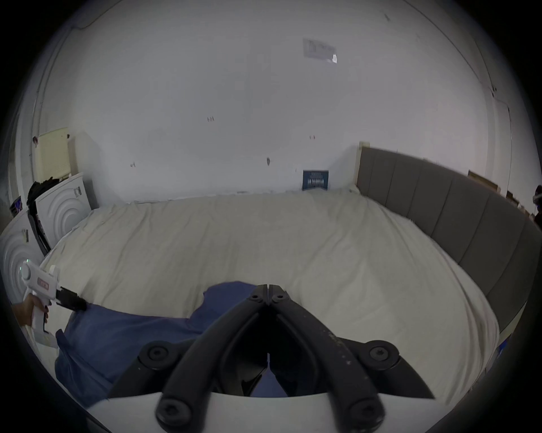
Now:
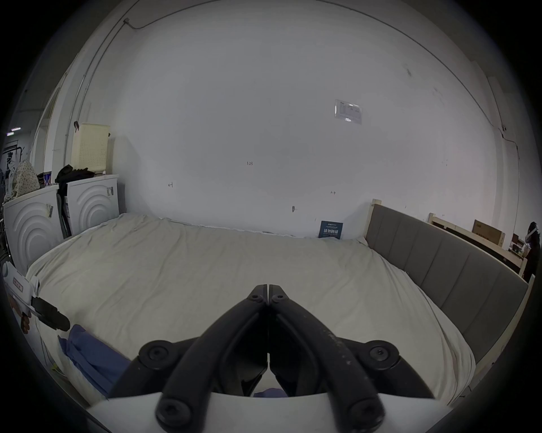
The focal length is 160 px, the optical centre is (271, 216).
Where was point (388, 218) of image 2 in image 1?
[380, 160]
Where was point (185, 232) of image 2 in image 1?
[151, 210]
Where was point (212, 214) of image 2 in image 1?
[180, 185]
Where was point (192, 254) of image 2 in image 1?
[154, 233]
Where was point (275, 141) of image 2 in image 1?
[237, 89]
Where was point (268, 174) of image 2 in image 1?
[234, 127]
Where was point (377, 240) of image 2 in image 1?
[370, 186]
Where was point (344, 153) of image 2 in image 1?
[320, 93]
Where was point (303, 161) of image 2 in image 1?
[272, 106]
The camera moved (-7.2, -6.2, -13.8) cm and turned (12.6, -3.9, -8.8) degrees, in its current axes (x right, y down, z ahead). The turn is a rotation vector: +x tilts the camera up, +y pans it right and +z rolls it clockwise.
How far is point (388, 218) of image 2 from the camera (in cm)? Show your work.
Same point in image 1: (380, 160)
Lens distortion: too large to triangulate
Depth by eye ~ 81.5 cm
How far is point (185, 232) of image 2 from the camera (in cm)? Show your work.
Same point in image 1: (151, 210)
Lens distortion: too large to triangulate
Depth by eye ~ 88.2 cm
